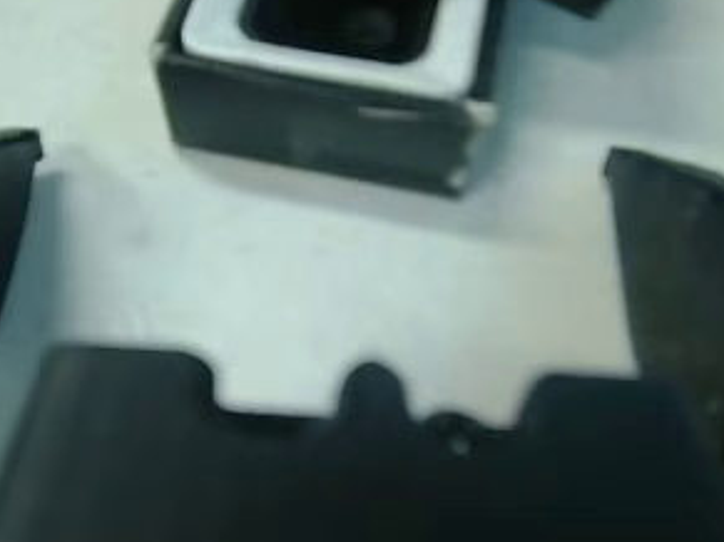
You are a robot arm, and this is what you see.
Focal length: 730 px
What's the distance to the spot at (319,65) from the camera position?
10.7 cm
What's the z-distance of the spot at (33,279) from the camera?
11.2 cm
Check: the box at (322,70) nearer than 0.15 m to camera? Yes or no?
yes
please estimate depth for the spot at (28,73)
13.0 cm
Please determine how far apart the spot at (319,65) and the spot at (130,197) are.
3.9 cm
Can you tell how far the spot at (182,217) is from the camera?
11.9 cm
